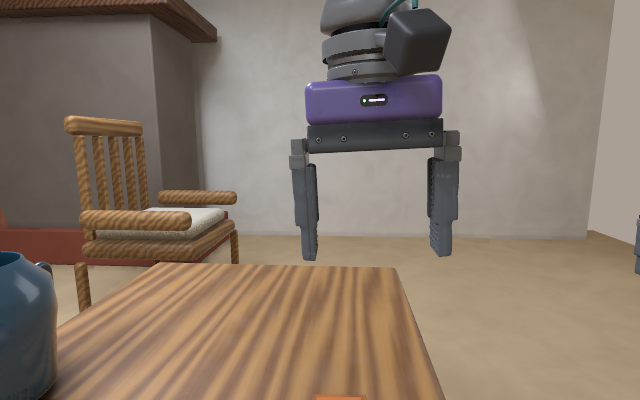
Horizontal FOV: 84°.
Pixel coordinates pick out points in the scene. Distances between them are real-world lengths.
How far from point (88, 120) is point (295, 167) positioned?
2.484 m

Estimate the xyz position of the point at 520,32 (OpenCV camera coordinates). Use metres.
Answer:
(2.229, -1.862, 3.959)

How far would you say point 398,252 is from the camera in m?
3.821

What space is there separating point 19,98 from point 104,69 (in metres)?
0.895

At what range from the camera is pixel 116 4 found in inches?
116.59

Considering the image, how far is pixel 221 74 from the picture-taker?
4280mm

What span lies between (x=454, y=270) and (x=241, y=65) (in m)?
3.276

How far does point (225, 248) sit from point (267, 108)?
5.681 feet

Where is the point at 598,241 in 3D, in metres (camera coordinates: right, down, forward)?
(3.288, 0.490, 4.205)

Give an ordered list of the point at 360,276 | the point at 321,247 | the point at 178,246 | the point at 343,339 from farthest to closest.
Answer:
the point at 321,247, the point at 178,246, the point at 360,276, the point at 343,339

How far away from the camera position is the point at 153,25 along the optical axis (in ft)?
10.452

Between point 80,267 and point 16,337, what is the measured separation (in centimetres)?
195.5

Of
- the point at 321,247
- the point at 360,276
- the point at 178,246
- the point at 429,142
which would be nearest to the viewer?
the point at 429,142

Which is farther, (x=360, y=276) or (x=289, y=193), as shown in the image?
(x=289, y=193)

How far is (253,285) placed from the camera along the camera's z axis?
100.0 centimetres

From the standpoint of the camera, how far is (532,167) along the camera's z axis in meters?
4.181

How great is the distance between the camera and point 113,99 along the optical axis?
10.704ft

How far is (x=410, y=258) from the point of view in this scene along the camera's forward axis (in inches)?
142.69

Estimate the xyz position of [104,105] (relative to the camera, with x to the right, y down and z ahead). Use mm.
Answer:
(-1983, -870, 3278)

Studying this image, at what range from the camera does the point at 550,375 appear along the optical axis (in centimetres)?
181.0

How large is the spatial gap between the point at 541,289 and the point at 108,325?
3.084m

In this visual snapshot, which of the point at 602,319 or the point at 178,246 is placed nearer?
the point at 178,246

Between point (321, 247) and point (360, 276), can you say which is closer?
point (360, 276)
